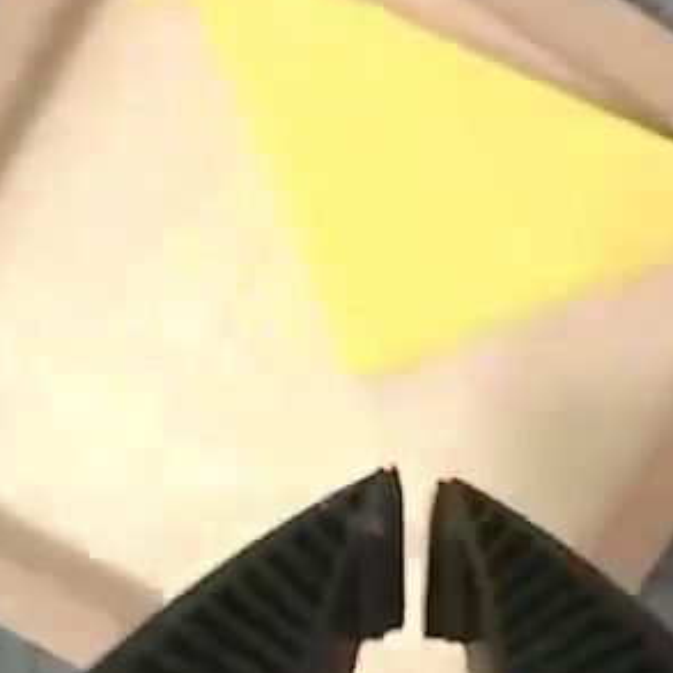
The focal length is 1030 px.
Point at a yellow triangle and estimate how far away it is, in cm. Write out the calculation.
Location: (439, 166)
Edges: (344, 360), (482, 57)
Size in the image = √((482 − 344)² + (360 − 57)²) = 333 px
Real size ≈ 4.9 cm
Depth = focal length × real size ÷ size in the image = 1030 × 4.9 ÷ 333 = 15.2 cm
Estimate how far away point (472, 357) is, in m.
0.16
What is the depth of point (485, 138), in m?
0.15
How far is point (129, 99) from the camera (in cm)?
15.3
